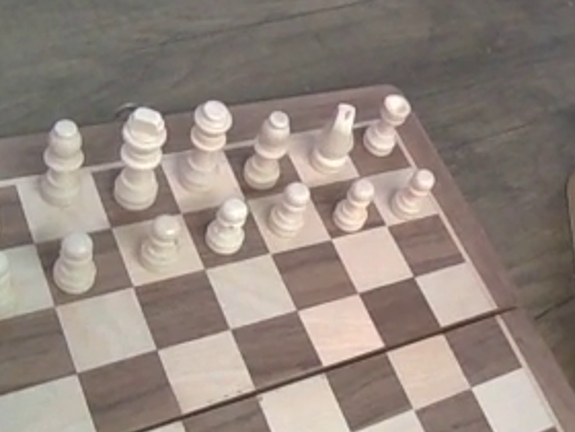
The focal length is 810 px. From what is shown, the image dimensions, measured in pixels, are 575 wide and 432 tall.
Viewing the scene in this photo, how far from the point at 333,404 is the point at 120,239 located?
113 mm

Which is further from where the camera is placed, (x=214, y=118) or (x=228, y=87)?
(x=228, y=87)

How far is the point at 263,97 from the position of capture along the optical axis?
0.452m

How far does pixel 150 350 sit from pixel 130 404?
0.075 ft

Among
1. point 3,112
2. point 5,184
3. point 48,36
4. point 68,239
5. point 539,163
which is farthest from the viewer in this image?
point 539,163

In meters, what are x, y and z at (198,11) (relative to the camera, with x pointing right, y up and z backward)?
(-0.050, 0.117, -0.476)

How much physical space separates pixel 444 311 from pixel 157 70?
0.657 ft

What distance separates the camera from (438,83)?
1.620ft

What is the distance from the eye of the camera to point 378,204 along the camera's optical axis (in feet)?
1.297

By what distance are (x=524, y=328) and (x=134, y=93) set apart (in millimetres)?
231

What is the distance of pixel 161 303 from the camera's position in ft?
1.116

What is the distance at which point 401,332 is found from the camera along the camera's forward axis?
1.173 feet

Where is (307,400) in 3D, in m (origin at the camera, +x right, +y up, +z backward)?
(0.009, -0.075, -0.329)

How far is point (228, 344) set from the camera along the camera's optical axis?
336 millimetres

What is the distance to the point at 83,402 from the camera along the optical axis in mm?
310

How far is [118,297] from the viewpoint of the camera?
33.7cm

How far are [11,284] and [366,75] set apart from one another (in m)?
0.247

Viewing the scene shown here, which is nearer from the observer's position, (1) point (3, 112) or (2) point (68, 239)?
(2) point (68, 239)

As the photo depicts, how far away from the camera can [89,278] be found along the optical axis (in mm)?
332

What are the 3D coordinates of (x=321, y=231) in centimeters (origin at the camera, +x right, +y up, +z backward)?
(1.7, -0.7, -37.9)

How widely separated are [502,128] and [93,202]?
0.253 metres

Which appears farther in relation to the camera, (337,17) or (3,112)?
(337,17)

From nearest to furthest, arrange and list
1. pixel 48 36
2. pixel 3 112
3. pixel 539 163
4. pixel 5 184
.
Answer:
pixel 5 184
pixel 3 112
pixel 48 36
pixel 539 163
